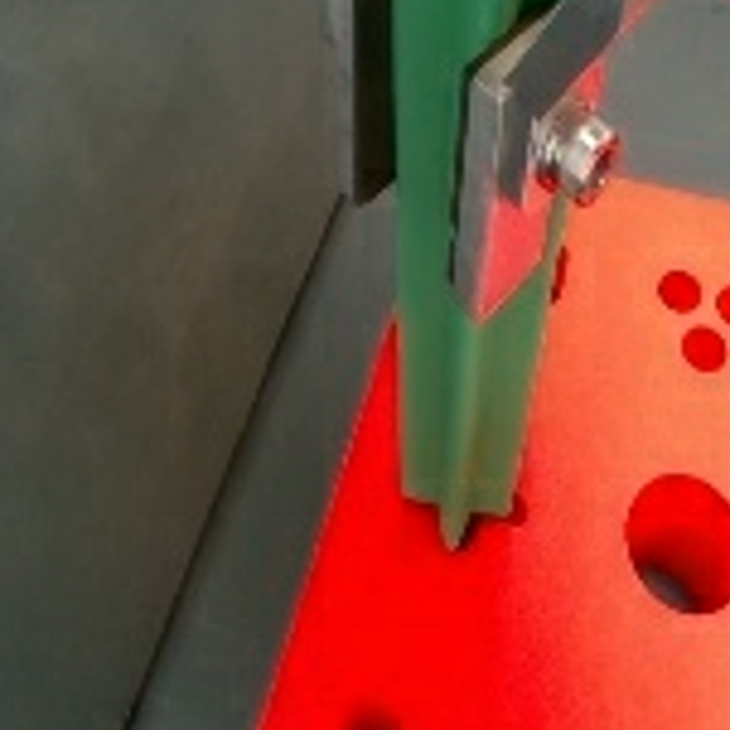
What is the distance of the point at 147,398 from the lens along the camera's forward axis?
0.289m

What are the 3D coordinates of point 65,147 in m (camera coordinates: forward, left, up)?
(0.282, 0.111, 0.060)

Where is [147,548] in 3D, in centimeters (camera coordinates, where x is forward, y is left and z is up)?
(28.1, 8.0, -5.1)

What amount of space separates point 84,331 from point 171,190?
59 mm

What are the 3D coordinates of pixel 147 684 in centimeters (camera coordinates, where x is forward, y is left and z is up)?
(27.6, 7.9, -8.7)

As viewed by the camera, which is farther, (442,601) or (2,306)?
(2,306)

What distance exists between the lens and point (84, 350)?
27.5cm

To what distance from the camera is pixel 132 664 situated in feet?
0.889

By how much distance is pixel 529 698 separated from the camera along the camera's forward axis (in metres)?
0.211

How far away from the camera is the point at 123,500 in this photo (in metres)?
0.277

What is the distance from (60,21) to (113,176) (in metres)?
0.047

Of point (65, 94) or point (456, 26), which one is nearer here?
point (456, 26)

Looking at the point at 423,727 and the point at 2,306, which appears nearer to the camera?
the point at 423,727

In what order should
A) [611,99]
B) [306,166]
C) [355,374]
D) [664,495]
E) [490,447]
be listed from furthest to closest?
1. [611,99]
2. [306,166]
3. [355,374]
4. [664,495]
5. [490,447]

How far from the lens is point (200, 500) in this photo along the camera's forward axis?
0.976 feet

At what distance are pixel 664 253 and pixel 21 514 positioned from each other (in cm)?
23.6

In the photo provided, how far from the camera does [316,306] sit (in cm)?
34.7

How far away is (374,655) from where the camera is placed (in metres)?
0.222

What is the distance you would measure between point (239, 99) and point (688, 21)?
0.252 metres

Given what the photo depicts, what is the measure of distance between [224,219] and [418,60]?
212mm

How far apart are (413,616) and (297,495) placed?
91 millimetres

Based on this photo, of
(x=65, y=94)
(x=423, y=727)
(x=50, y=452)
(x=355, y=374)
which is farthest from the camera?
(x=355, y=374)

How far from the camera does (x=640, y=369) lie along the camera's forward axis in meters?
0.255
